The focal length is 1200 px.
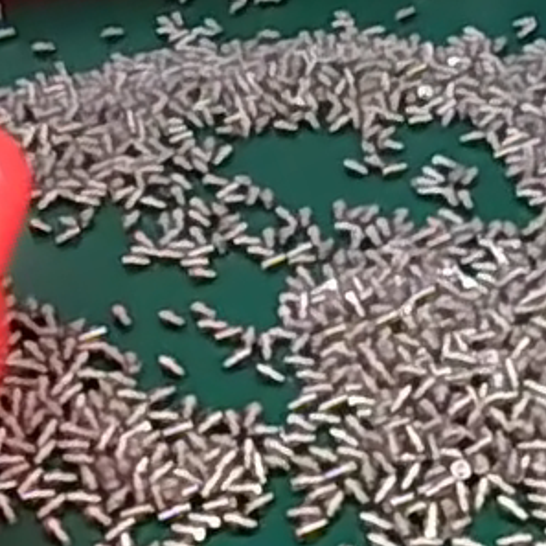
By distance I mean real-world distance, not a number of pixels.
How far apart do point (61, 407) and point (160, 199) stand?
0.11 meters

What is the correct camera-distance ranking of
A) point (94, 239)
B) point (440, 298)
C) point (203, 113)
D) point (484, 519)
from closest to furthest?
point (484, 519) < point (440, 298) < point (94, 239) < point (203, 113)

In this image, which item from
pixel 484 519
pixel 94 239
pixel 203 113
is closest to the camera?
pixel 484 519

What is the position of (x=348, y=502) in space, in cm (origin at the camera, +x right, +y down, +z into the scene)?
(2.2, 6.7, 35.2)

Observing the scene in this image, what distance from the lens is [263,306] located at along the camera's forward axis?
41.4 cm

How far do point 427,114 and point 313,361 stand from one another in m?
0.14

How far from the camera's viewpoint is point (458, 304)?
40.0 cm

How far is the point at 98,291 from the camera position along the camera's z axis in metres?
0.42

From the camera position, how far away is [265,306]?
414 mm

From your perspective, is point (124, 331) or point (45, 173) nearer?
point (124, 331)

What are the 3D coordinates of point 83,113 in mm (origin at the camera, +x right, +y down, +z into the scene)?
(-77, -65, 492)

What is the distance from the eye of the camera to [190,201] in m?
0.46

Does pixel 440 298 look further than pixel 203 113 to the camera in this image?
No

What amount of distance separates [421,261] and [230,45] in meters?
0.16

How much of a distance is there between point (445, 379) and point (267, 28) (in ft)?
0.76

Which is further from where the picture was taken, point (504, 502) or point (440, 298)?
point (440, 298)

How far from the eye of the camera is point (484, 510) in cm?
34.7

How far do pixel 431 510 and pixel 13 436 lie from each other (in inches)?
5.16

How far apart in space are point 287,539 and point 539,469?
0.08 m

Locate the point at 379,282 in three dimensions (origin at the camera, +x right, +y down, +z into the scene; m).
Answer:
(0.037, 0.003, 0.415)

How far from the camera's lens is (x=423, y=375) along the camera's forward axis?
0.37m

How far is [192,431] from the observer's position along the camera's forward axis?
0.38 meters

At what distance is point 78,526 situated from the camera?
1.158 ft
